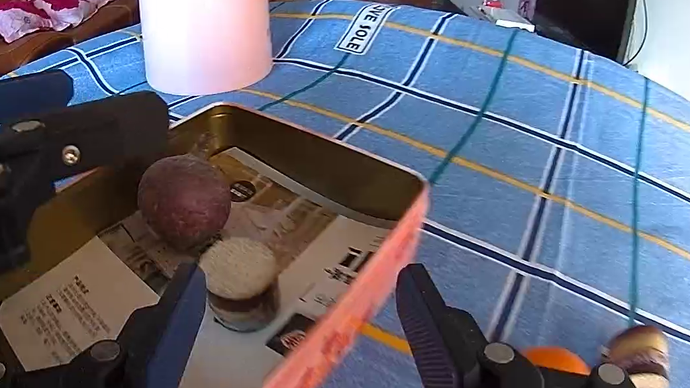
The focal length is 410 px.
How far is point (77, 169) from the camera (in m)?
0.085
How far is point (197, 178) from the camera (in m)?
0.198
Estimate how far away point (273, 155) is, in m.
0.261
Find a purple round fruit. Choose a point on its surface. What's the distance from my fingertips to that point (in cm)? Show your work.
Where the fingertips would meet: at (302, 278), depth ≈ 12.9 cm
Purple round fruit: at (185, 201), depth ≈ 19.2 cm
Forward = object depth - fingertip depth = 19.2 - 12.9 = 6.3 cm
Right of the fingertips ≈ -5.6 cm
Down from the fingertips ≈ -1.9 cm
Straight-line distance = sqrt(forward^2 + right^2 + down^2) = sqrt(6.3^2 + (-5.6)^2 + (-1.9)^2) = 8.6 cm
